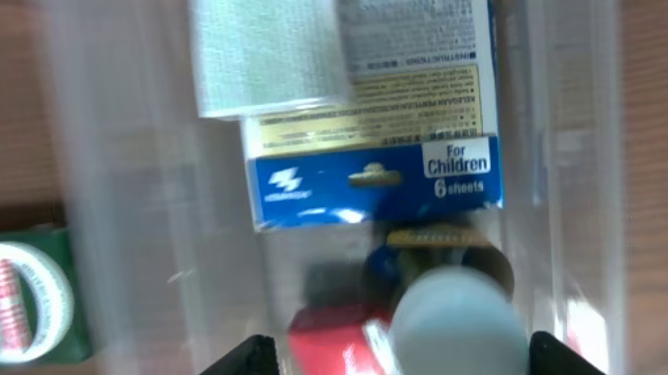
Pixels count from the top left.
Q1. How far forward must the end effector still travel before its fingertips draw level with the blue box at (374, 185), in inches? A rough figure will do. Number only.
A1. 3

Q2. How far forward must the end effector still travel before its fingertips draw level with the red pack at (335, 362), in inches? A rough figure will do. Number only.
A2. 2

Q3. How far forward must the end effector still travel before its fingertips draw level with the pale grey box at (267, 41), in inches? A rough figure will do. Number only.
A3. 3

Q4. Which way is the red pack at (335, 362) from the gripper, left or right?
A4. left

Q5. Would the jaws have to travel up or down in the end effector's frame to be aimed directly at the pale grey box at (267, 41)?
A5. up

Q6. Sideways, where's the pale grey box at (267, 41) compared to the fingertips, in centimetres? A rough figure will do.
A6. left: 4

